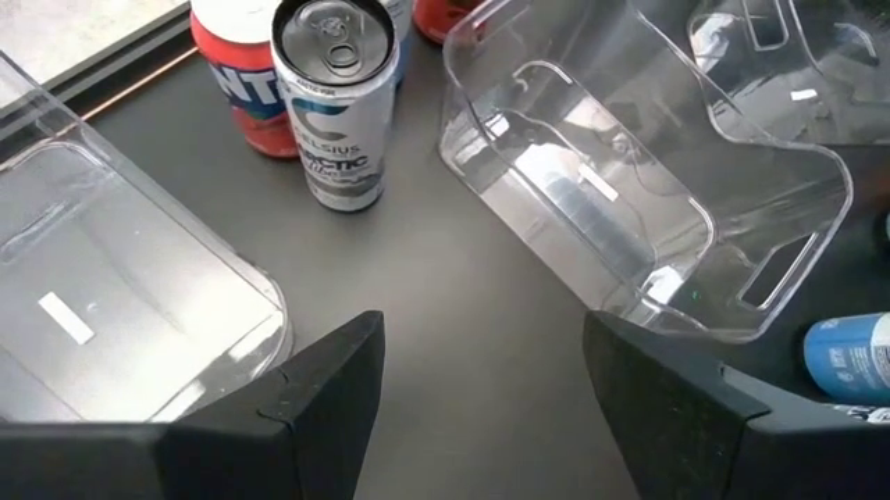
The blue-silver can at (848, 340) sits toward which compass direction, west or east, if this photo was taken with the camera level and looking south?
west
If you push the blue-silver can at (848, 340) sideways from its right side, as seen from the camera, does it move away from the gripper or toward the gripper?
toward the gripper
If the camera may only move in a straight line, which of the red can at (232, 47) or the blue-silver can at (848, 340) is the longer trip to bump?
the blue-silver can
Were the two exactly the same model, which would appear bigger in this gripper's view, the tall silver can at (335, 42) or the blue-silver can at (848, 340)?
the tall silver can
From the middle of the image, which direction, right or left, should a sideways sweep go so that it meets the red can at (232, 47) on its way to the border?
left
